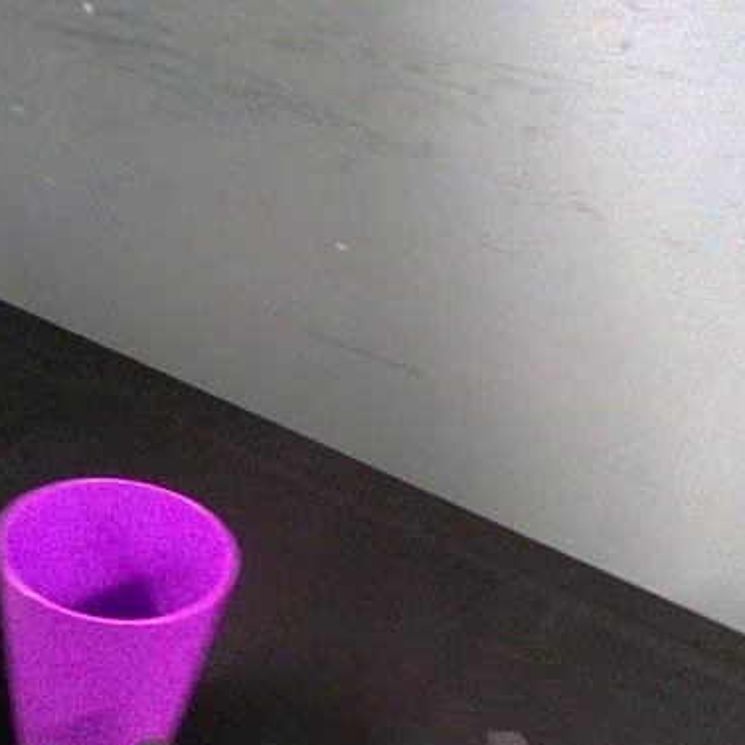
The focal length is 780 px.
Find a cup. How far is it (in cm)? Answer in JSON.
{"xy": [115, 572], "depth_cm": 24.7}
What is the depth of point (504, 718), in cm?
31.4
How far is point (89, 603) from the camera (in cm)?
25.0
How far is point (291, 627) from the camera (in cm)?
33.3
